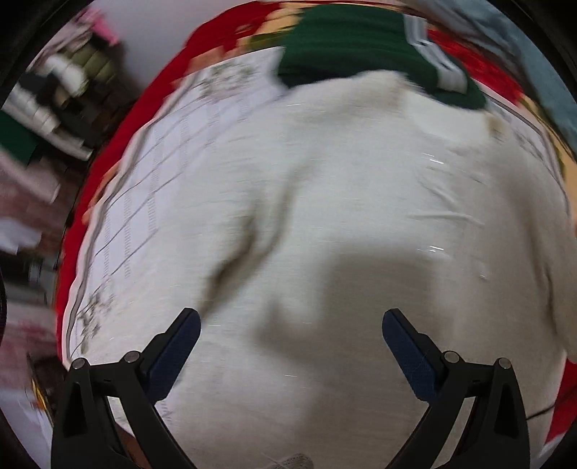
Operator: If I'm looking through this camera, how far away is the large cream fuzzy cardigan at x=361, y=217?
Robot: 21.0 cm
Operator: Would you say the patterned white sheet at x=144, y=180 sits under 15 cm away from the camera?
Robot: no
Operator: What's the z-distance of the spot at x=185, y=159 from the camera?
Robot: 28.1 cm
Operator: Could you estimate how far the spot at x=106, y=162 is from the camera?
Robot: 34.2 cm
